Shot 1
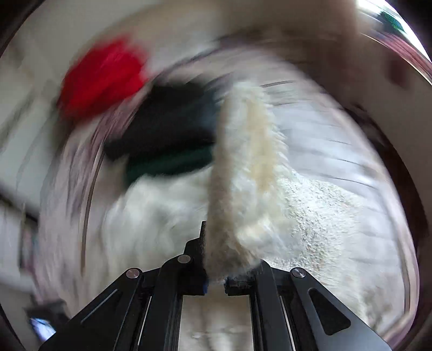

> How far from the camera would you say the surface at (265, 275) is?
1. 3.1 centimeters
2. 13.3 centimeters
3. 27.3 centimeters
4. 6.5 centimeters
4
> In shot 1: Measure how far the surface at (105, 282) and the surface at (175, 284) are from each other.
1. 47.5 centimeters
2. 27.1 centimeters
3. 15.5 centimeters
2
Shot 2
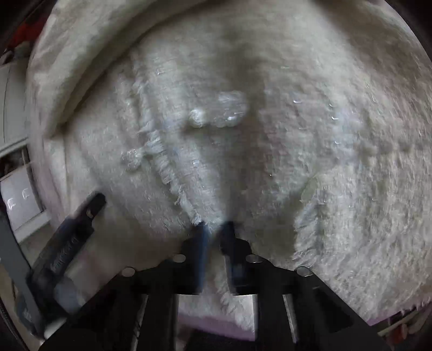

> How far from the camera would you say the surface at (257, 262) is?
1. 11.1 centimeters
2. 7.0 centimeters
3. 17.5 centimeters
2
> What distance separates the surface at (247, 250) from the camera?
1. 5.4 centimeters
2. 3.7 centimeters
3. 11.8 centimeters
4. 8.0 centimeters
4
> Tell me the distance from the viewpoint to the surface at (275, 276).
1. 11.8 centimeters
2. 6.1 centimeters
2
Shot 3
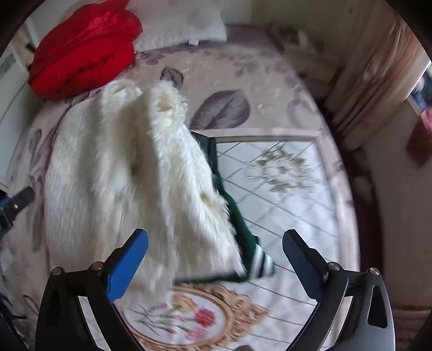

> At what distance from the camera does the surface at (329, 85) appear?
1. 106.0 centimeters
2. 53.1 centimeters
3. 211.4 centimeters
1
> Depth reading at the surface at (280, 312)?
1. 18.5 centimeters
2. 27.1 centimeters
2
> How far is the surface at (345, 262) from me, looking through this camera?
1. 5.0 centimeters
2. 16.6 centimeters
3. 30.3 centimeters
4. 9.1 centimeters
3
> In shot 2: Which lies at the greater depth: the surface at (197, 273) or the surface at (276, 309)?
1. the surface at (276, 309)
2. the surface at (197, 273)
2
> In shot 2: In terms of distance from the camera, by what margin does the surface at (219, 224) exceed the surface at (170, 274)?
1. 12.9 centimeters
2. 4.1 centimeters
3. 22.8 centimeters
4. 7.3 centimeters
2
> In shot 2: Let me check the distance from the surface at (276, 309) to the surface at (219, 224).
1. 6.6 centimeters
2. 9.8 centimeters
1
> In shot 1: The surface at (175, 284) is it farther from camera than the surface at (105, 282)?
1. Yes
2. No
2
